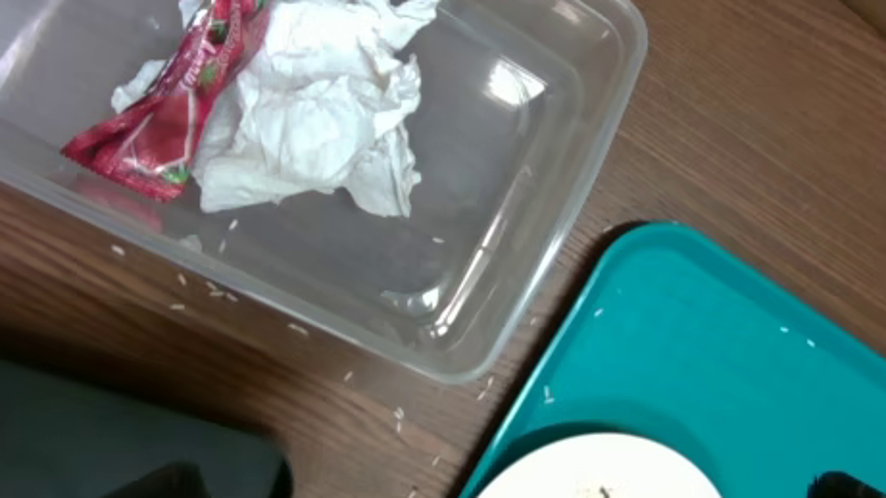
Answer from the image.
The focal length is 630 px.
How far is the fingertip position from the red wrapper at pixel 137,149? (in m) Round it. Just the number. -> 0.28
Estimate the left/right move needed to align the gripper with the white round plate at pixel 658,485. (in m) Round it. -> right 0.09
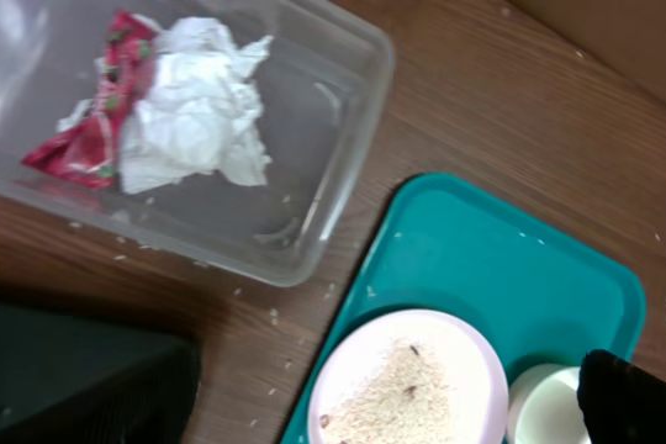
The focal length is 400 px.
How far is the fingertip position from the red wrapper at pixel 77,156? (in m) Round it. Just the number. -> 0.31
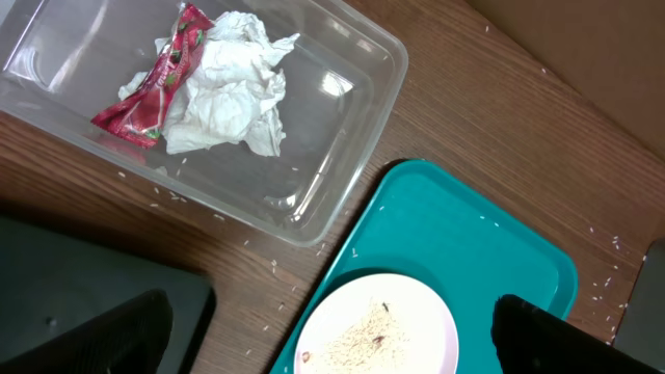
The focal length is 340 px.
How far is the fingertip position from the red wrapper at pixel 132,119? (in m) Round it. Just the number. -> 0.28
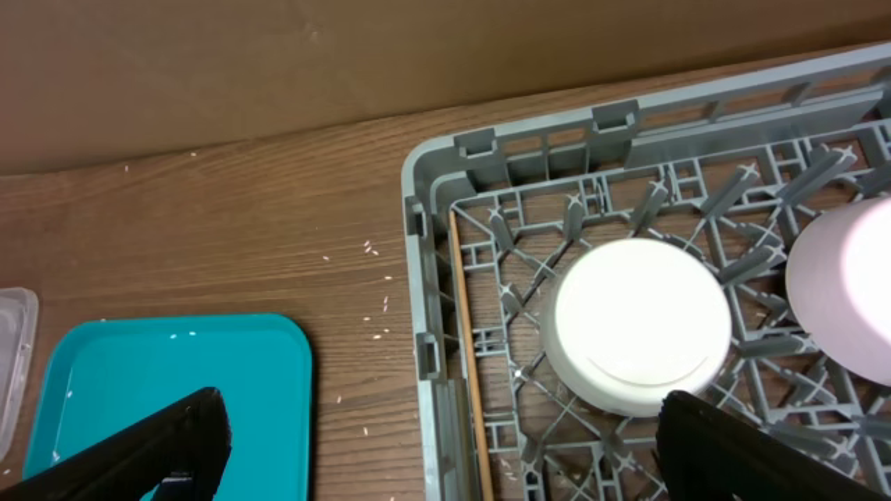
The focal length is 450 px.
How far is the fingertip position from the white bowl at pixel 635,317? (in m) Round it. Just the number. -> 0.21
